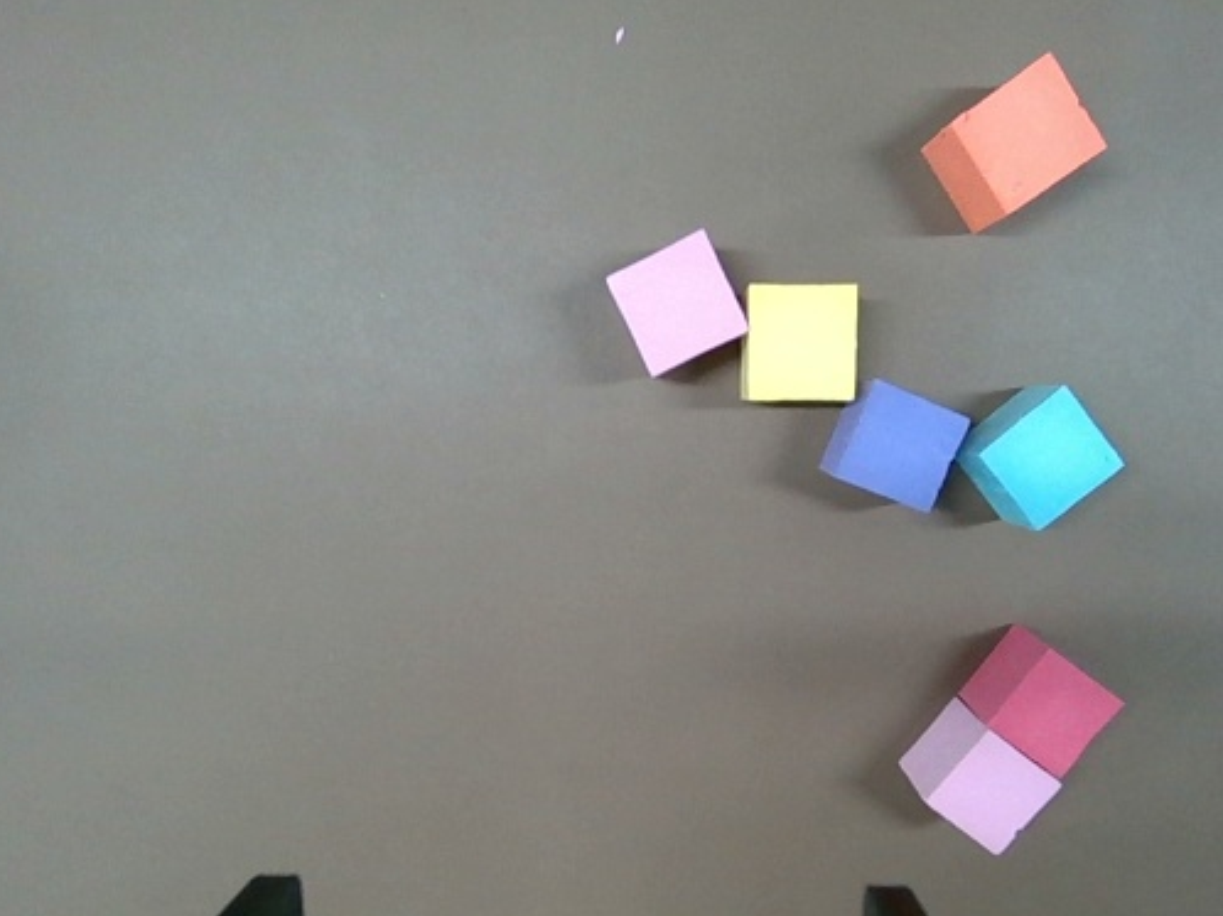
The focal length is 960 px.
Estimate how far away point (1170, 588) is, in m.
0.61
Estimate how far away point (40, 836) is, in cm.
66.0
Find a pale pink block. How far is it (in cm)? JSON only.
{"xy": [676, 300], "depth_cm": 52.1}
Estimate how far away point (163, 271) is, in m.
0.58
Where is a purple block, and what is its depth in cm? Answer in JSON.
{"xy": [895, 443], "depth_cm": 53.8}
